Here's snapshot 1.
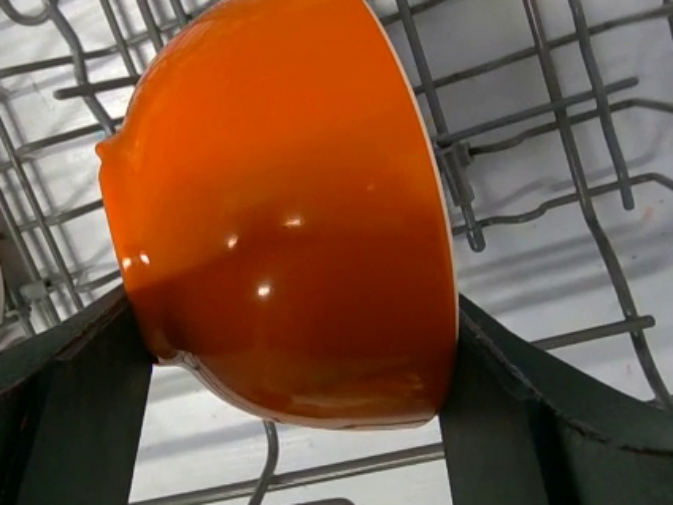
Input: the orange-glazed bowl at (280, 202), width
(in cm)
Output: approximately 6.3 centimetres
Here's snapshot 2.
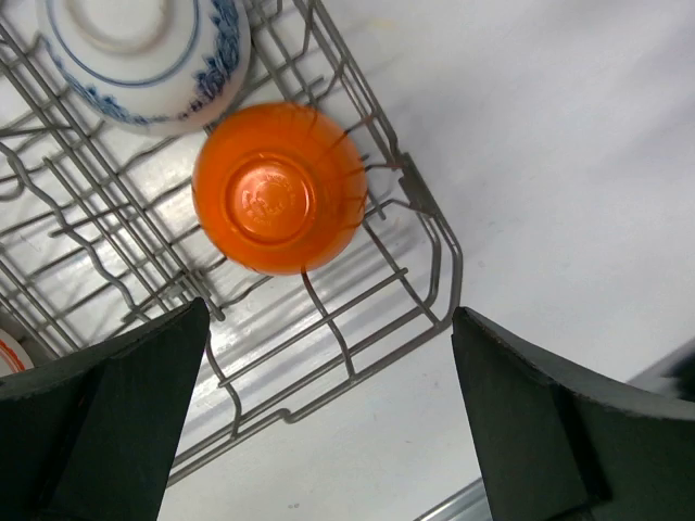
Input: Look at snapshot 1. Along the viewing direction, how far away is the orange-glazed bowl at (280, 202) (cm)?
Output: approximately 10.7 centimetres
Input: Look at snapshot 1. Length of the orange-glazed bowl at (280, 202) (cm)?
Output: approximately 8.8 centimetres
